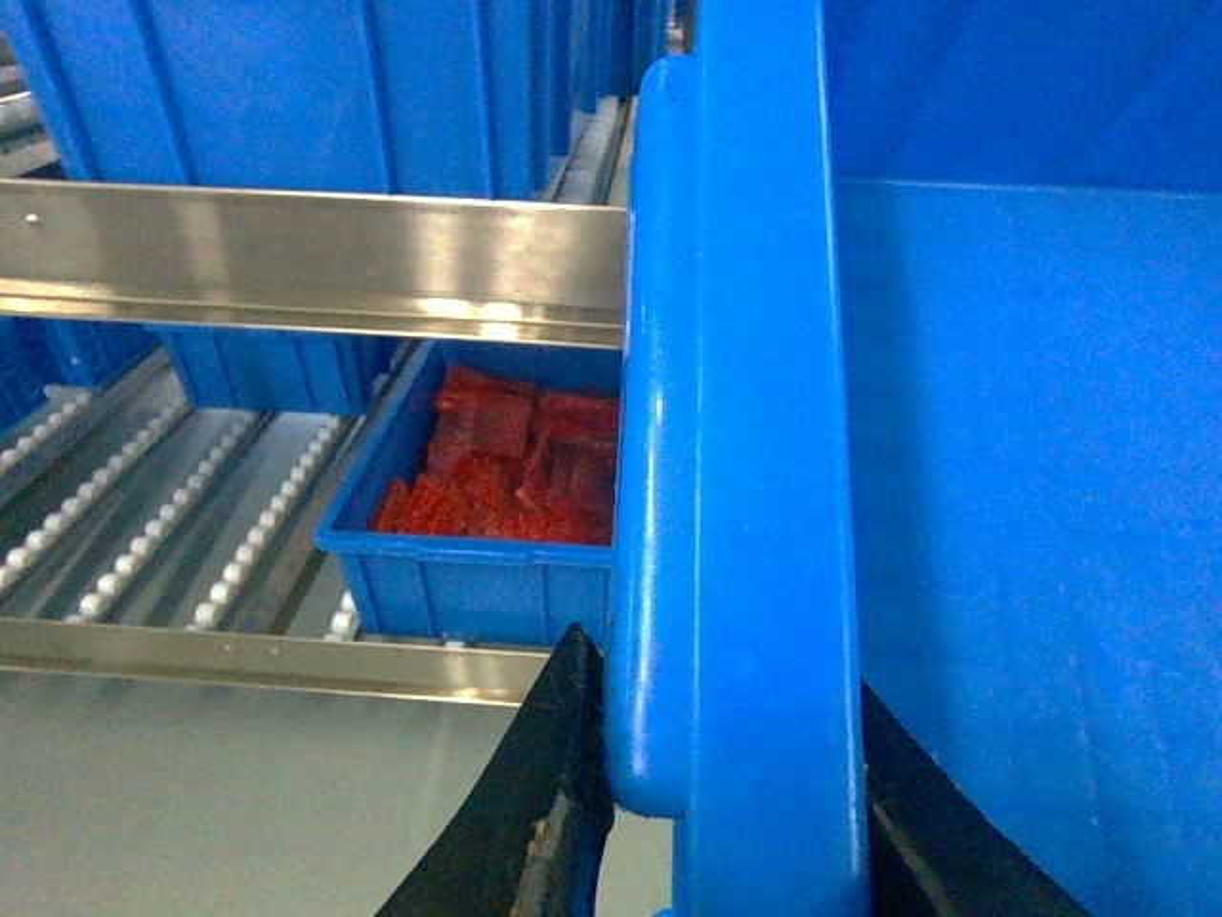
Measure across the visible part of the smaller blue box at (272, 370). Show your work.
True span ~ 30.6 cm
Edge pixels: (176, 365), (374, 377)
Apparent span = sqrt((374 - 176)**2 + (377 - 365)**2) = 198 px
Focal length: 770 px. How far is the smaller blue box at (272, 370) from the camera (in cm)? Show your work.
Depth = focal length * true span / apparent span = 770 * 30.6 / 198 = 119.0 cm
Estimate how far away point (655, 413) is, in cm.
7.7
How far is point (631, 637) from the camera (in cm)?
7.2
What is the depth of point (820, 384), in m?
0.076
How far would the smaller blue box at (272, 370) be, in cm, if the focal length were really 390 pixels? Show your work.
Depth = focal length * true span / apparent span = 390 * 30.6 / 198 = 60.3 cm
